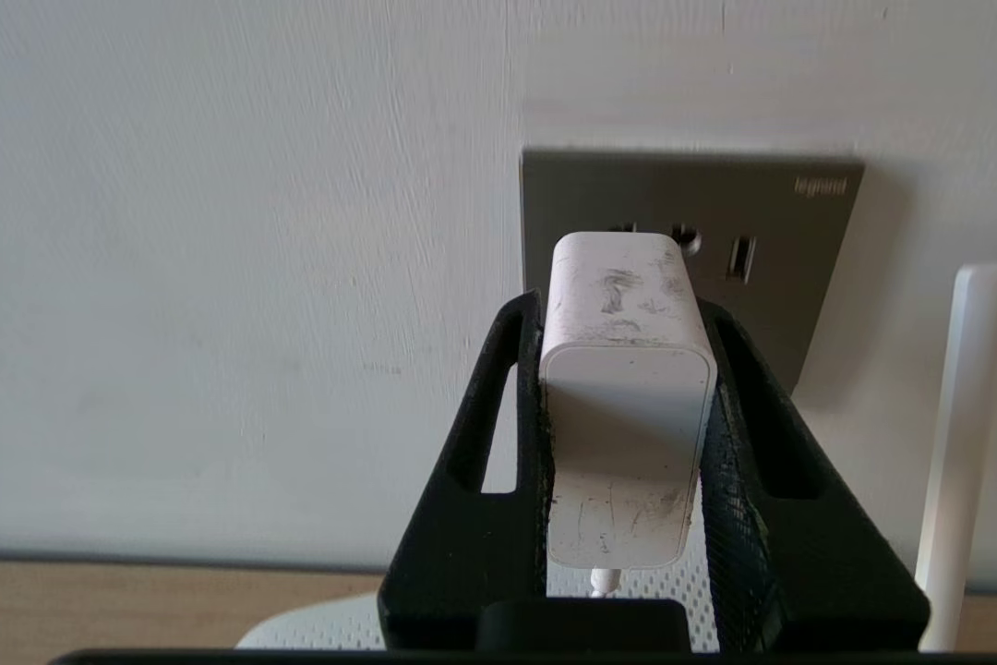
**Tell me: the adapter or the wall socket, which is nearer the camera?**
The adapter

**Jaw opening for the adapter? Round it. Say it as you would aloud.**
Three centimetres

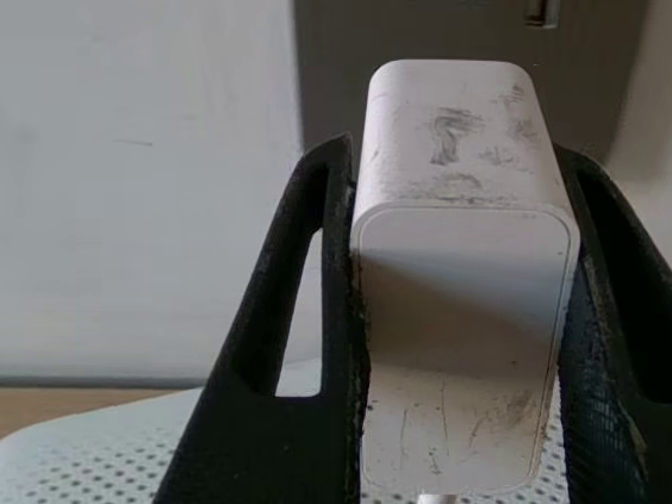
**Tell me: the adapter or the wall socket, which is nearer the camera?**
The adapter

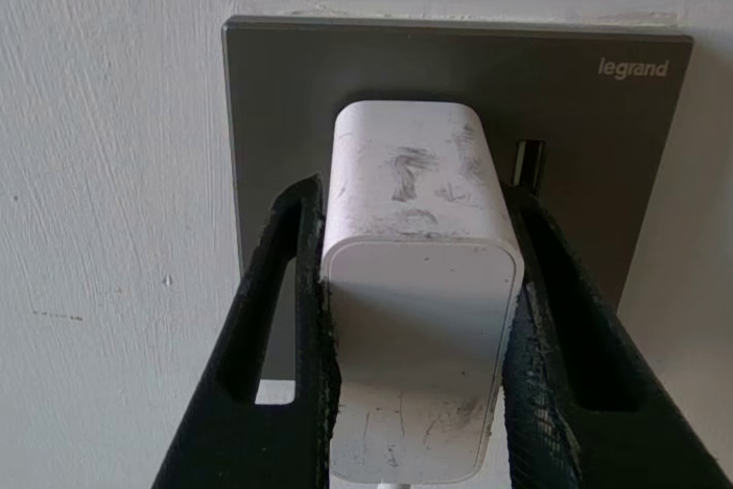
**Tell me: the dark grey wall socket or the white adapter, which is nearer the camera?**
The white adapter

